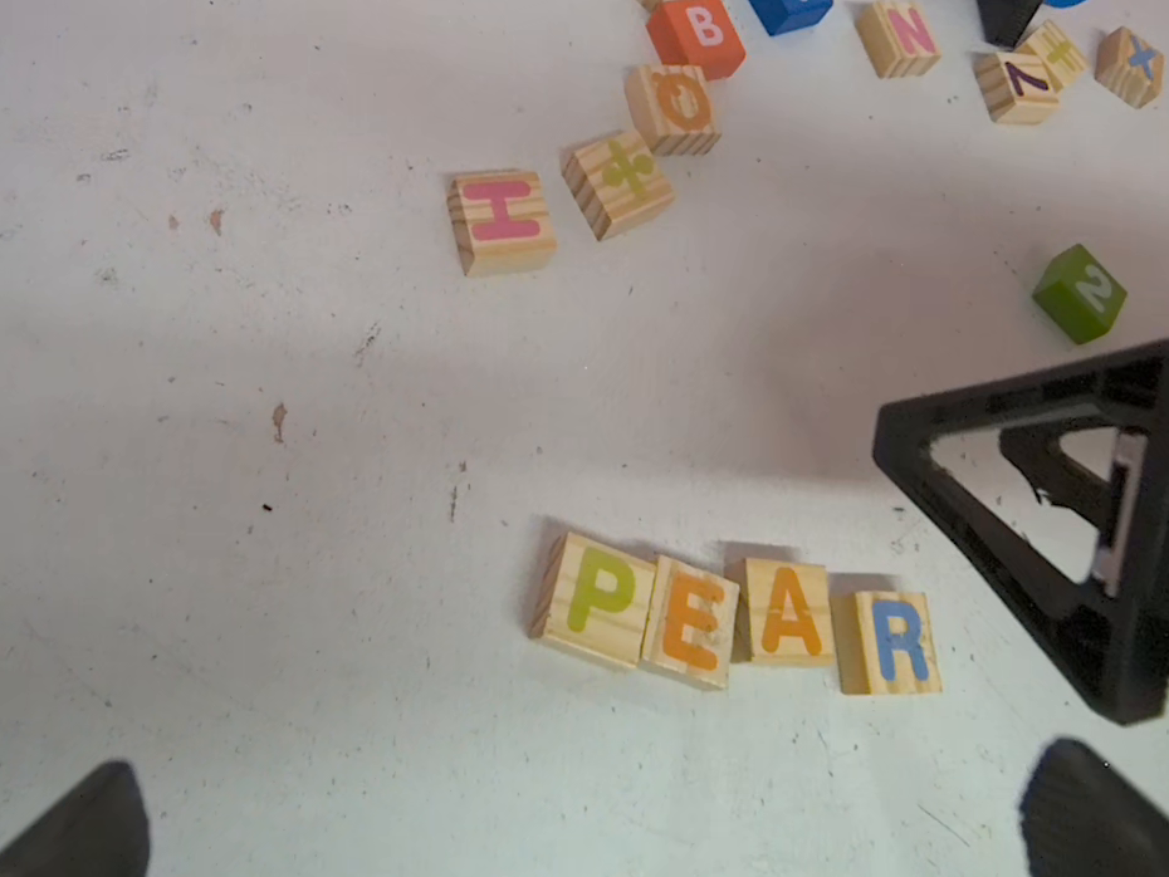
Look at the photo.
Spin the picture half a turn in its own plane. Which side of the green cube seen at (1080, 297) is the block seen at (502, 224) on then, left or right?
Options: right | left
right
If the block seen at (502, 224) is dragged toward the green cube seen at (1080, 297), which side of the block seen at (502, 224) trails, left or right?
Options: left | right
left
